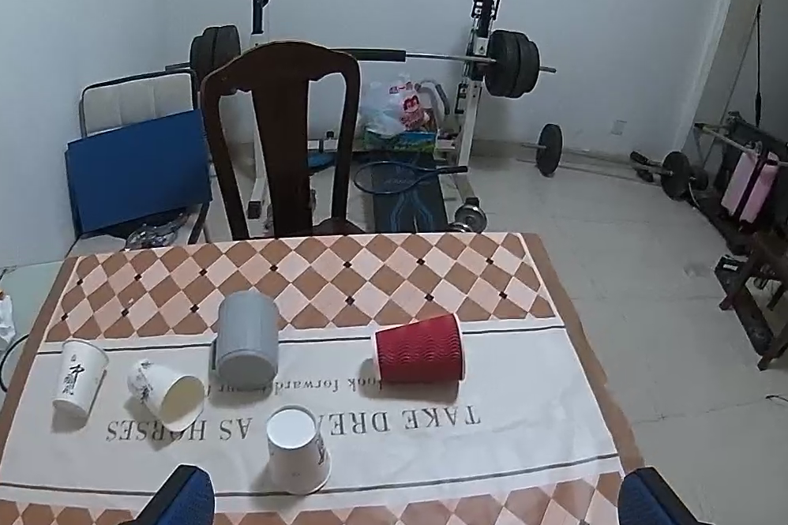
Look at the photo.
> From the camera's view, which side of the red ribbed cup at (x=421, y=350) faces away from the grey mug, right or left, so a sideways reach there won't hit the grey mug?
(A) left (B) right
B
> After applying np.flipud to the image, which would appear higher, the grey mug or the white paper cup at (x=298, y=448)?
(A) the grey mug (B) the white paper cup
B
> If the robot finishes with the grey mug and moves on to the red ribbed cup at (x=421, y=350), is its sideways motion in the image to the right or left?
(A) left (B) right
B
